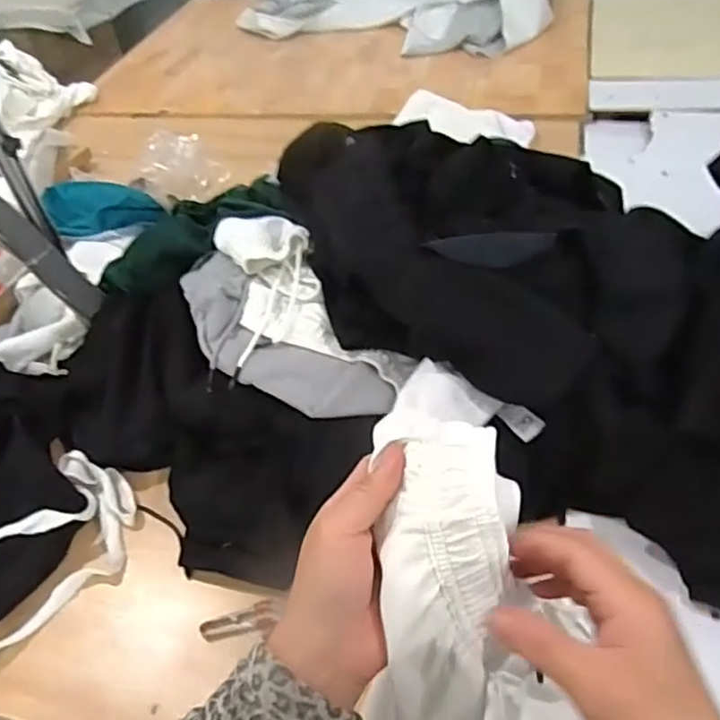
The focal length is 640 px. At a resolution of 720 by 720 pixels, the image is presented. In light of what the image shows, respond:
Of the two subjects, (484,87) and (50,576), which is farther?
(484,87)

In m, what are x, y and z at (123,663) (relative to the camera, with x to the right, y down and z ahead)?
(-0.230, 0.294, 0.618)

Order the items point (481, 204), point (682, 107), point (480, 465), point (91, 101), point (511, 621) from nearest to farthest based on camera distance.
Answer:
point (511, 621) < point (480, 465) < point (481, 204) < point (682, 107) < point (91, 101)

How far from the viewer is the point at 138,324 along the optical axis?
2.609 feet

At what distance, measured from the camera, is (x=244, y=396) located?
698mm

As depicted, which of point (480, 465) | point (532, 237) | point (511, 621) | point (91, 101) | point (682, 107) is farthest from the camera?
point (91, 101)

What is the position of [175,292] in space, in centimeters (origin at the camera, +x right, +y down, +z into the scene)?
(-22.7, -8.3, 78.7)

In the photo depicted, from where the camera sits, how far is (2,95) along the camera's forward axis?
143.6 cm

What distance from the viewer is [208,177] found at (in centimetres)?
119.3

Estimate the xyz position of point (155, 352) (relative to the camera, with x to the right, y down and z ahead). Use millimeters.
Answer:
(-252, -9, 787)

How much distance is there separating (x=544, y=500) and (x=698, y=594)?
158 millimetres

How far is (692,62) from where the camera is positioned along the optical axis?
1349 millimetres

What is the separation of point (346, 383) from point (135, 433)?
288 mm

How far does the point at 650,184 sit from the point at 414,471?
913 mm

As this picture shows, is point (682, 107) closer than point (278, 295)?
No

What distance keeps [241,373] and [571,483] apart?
0.363 metres

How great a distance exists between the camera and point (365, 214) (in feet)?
2.121

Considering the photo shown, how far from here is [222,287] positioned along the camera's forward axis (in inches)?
28.93

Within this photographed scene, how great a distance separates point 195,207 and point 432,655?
2.454 ft

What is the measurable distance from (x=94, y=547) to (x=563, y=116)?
1.118 meters

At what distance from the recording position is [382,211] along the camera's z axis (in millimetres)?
632

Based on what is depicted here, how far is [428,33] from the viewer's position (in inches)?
62.24
